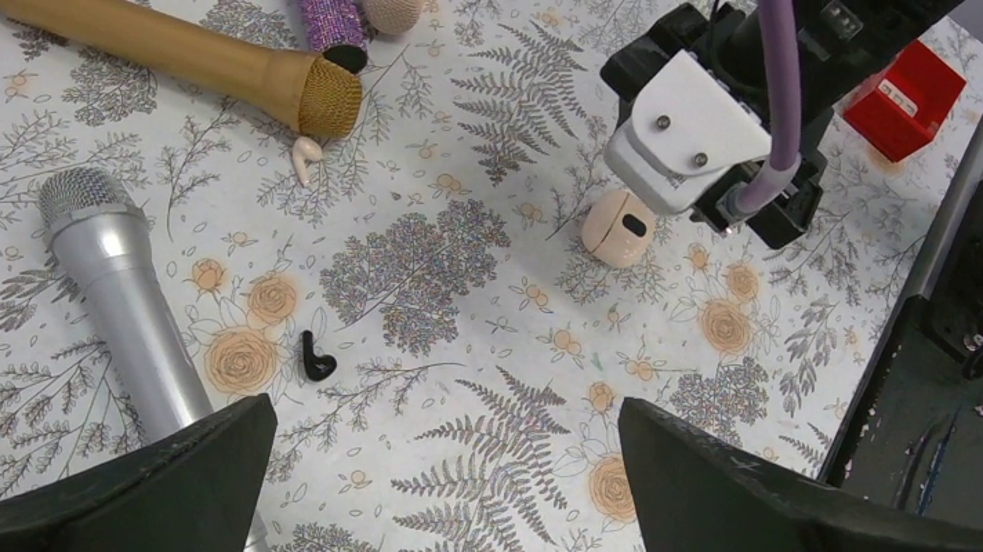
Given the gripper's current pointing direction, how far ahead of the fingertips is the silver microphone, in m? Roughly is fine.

0.15 m from the fingertips.

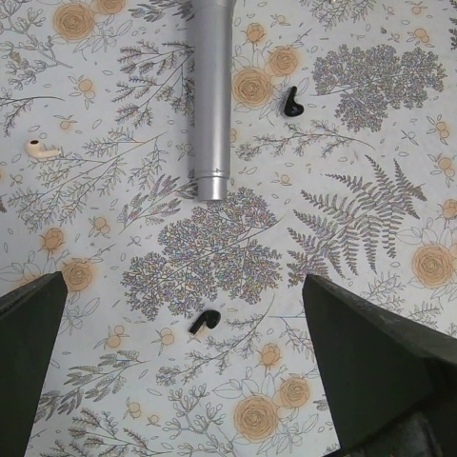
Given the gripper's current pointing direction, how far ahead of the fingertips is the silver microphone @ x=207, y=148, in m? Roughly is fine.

0.20 m from the fingertips.

